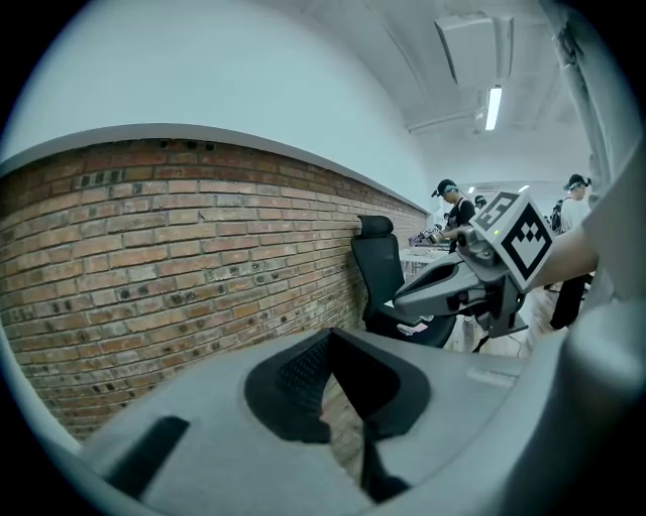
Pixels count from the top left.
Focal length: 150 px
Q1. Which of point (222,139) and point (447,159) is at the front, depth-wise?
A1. When point (222,139) and point (447,159) are compared by distance to the camera, the closer is point (222,139).

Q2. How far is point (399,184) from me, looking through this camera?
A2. The camera sees point (399,184) at a depth of 147.5 centimetres.

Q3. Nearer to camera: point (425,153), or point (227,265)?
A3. Looking at point (425,153) and point (227,265), what sits nearer the lens is point (227,265).

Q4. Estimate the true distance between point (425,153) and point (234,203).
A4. Between point (425,153) and point (234,203), the distance is 415.2 centimetres.

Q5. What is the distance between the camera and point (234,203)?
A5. Relative to the camera, point (234,203) sits at a depth of 56.2 centimetres.

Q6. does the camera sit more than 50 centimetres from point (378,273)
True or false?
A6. true

